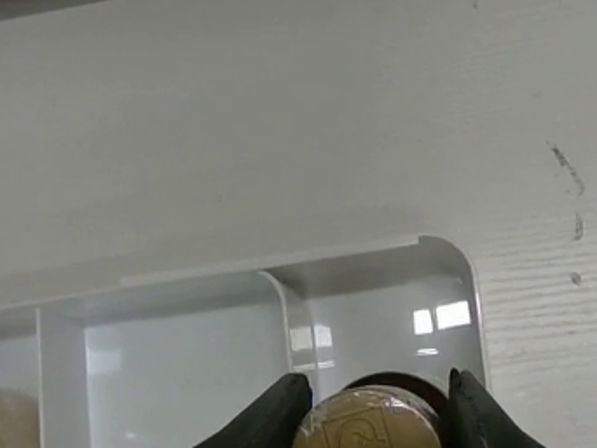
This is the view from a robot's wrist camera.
Which sits in front relative to the camera, the surface at (535, 295) or the surface at (48, 84)? Use a full sentence.
In this photo, of the surface at (535, 295) and the surface at (48, 84), the one closer to the camera is the surface at (535, 295).

Camera-to-surface at (449, 61) range? A rough figure will do. Use a full sentence.
The distance from the camera to the surface at (449, 61) is 31 cm.

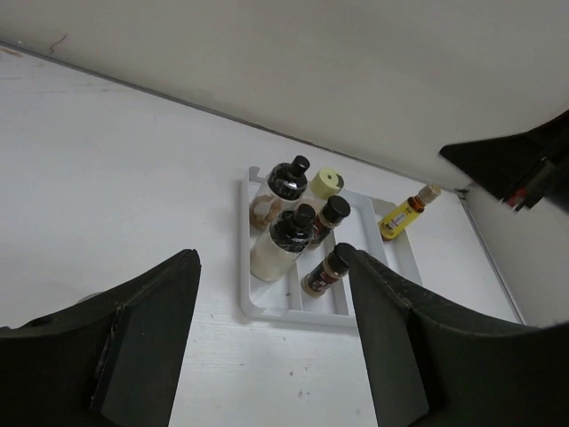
Which sits in front relative to the camera, the surface at (188, 151) or the surface at (253, 267)? Use a full sentence.
In this photo, of the surface at (188, 151) and the surface at (253, 267), the one closer to the camera is the surface at (253, 267).

Camera-to-surface at (227, 84) range? A rough figure will do. Use a full sentence.
The distance from the camera to the surface at (227, 84) is 68 cm.

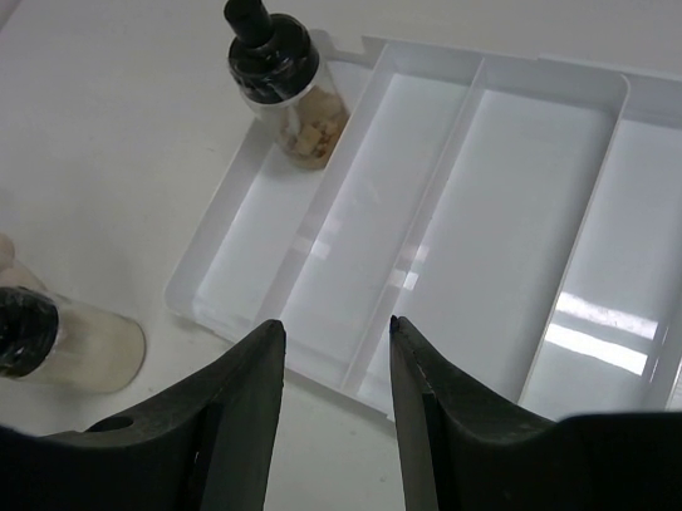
Which sits in front relative to the camera, the surface at (52, 160) or the surface at (545, 8)? Use a full sentence.
In this photo, of the surface at (52, 160) and the surface at (545, 8), the one closer to the camera is the surface at (545, 8).

Camera-to-surface at (501, 414) range? A rough figure will do. Use a full sentence.
The distance from the camera to the surface at (501, 414) is 7 cm.

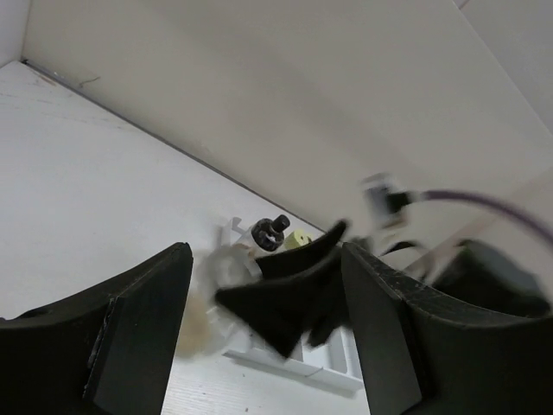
Which sits in front relative to the camera, the surface at (157, 195) or the surface at (431, 241)? Use a full sentence.
In this photo, of the surface at (157, 195) and the surface at (431, 241), the one closer to the camera is the surface at (157, 195).

Camera-to-surface at (130, 348) range? A rough figure will do. Use a full sentence.
The distance from the camera to the surface at (130, 348) is 9 cm.

